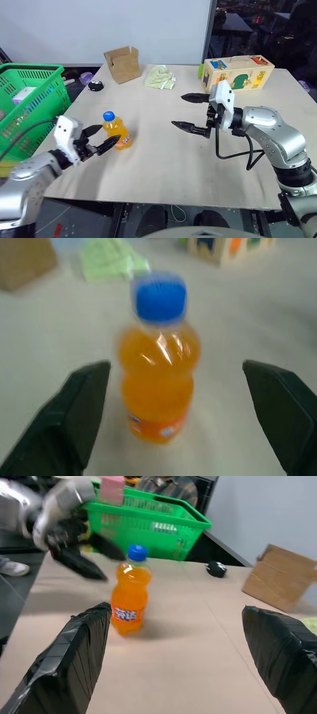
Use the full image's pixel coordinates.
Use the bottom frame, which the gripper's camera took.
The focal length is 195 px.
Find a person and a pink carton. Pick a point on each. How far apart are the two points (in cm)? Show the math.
Person: pixel (166, 486), depth ≈ 113.3 cm
Pink carton: pixel (112, 490), depth ≈ 56.0 cm
Offset in the image plane ≈ 38.3 cm
Depth offset = 113.3 - 56.0 = 57.3 cm
Distance = √(offset in the image plane² + depth offset²) = √(38.3² + 57.3²) = 68.9 cm
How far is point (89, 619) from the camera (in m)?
0.077
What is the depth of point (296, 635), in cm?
6.4
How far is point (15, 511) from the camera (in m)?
0.273
